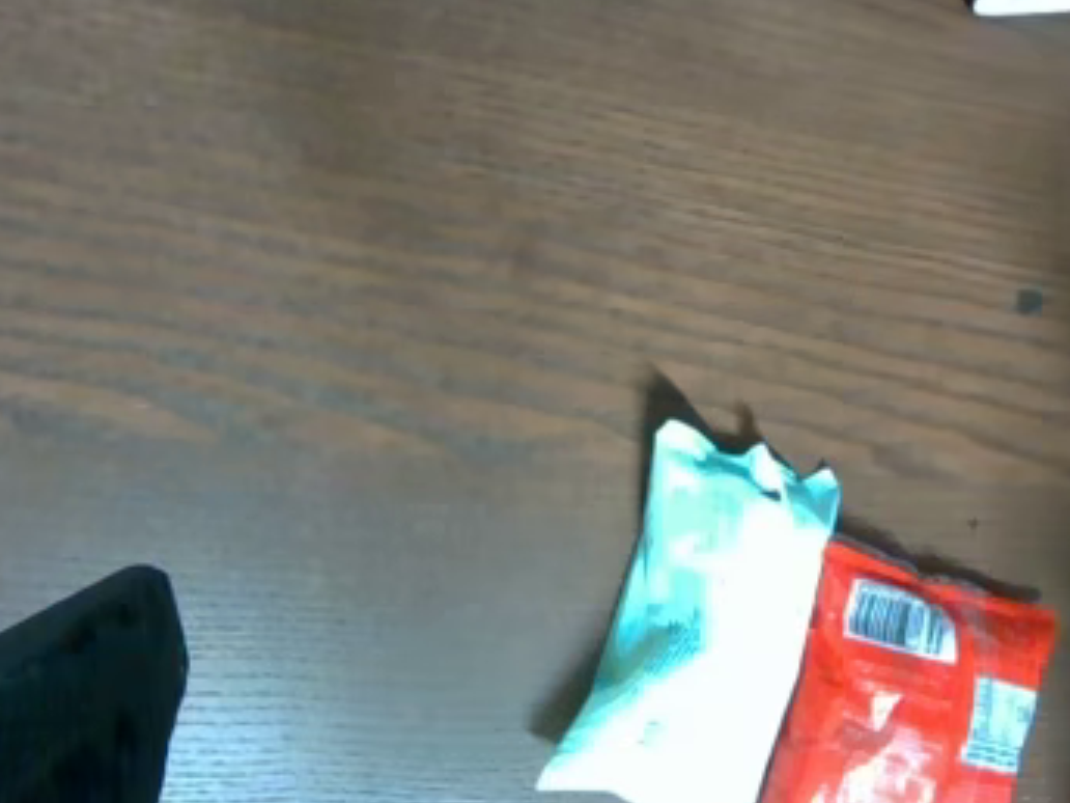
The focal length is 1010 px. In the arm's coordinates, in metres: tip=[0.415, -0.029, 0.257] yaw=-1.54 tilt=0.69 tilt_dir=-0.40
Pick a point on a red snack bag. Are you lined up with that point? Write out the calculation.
Red snack bag: pixel (931, 652)
Where the gripper would land if lowered straight down: (391, 484)
Error right in the picture ≈ 0.189 m
Error up in the picture ≈ -0.060 m
Picture right, in the arm's axes = (cos(yaw), sin(yaw)) = (cos(-1.54), sin(-1.54)) = (0.031, -1.000)
Picture up, in the arm's axes = (-sin(yaw), cos(yaw)) = (1.000, 0.031)
Move = error right * picture right + error up * picture up = 0.189 * (0.031, -1.000) + (-0.060) * (1.000, 0.031) = (-0.054, -0.191) m
Target = tip + move = (0.415, -0.029) + (-0.054, -0.191) = (0.361, -0.220) m
Length of the move = sqrt((-0.054)^2 + (-0.191)^2) = 0.198 m
Lined up (within 0.02 m)? 0.198 >= 0.02, so no
